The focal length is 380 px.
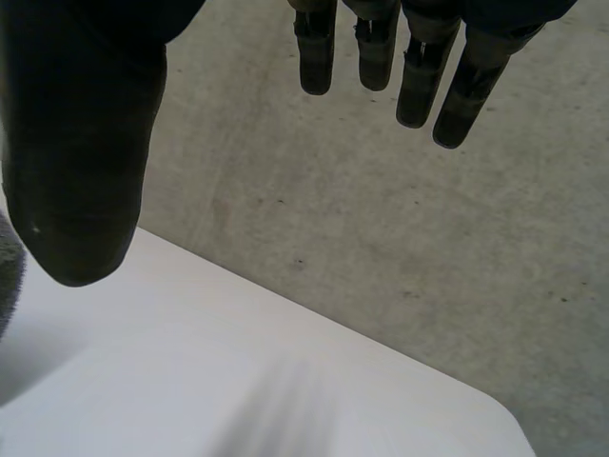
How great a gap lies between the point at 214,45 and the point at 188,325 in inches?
19.39

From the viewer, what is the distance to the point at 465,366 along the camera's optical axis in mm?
668

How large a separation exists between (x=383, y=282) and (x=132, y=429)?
45.8cm

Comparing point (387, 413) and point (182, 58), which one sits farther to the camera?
point (182, 58)

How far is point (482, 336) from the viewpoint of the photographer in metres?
0.654

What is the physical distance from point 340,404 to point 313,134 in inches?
17.11

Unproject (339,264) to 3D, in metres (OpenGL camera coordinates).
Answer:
(0.070, -0.071, -0.689)

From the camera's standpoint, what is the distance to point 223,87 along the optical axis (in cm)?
68.7

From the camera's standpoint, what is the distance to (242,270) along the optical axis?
2.400ft

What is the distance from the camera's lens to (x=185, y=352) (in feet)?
1.542

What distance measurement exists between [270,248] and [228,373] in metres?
0.284

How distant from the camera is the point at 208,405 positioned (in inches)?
16.42

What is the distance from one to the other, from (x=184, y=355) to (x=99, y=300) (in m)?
0.144

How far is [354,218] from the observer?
0.672 meters

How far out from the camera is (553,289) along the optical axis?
61.9cm

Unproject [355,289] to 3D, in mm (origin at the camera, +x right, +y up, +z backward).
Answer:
(100, -118, -690)

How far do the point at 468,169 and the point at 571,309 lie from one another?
289 millimetres

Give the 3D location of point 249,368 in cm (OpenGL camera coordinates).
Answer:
(-6.8, -19.0, -49.5)

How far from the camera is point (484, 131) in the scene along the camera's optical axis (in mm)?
606

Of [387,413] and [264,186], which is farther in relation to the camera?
[264,186]
